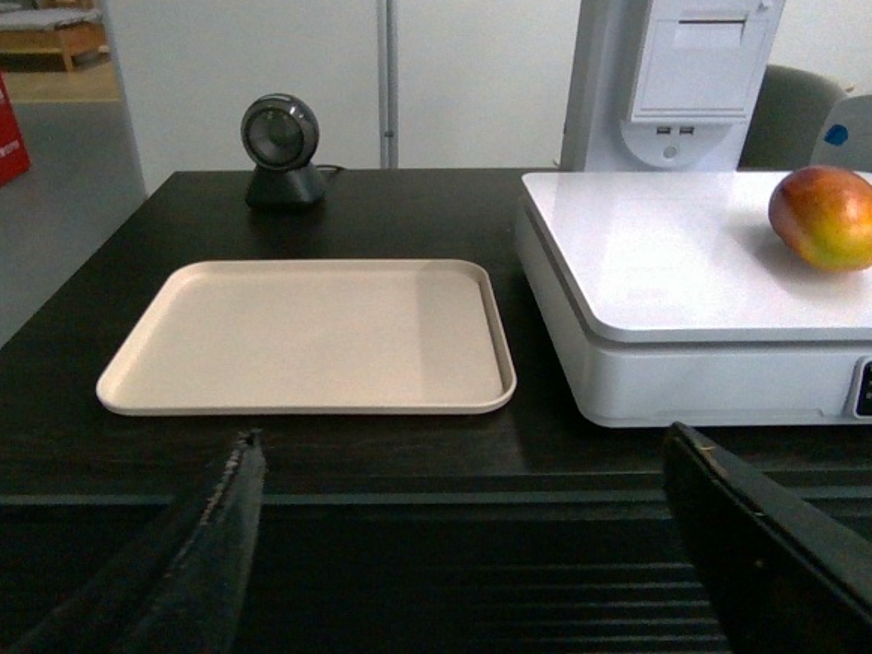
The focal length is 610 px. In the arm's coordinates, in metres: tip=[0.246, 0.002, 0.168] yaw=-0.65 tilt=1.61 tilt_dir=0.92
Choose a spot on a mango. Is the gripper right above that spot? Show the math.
Mango: pixel (821, 217)
Spot straight below the gripper: below the picture
Gap right in the picture ≈ 0.262 m
Gap up in the picture ≈ 0.293 m
Picture right, in the arm's axes = (cos(yaw), sin(yaw)) = (cos(-0.65), sin(-0.65)) = (0.796, -0.605)
Picture up, in the arm's axes = (-sin(yaw), cos(yaw)) = (0.605, 0.796)
Move = gap right * picture right + gap up * picture up = 0.262 * (0.796, -0.605) + 0.293 * (0.605, 0.796) = (0.386, 0.075) m
Goal = tip + move = (0.246, 0.002) + (0.386, 0.075) = (0.632, 0.077) m
Length of the move = sqrt(0.386^2 + 0.075^2) = 0.393 m
Lined up (within 0.02 m)? 0.393 >= 0.02, so no
